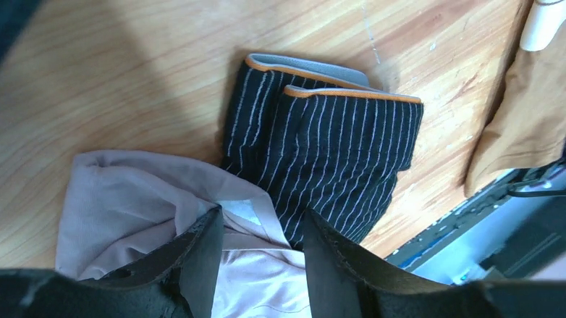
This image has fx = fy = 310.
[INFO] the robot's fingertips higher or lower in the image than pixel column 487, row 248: higher
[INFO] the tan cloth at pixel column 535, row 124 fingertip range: 32.3 cm
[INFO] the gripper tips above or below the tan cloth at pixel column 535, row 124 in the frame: below
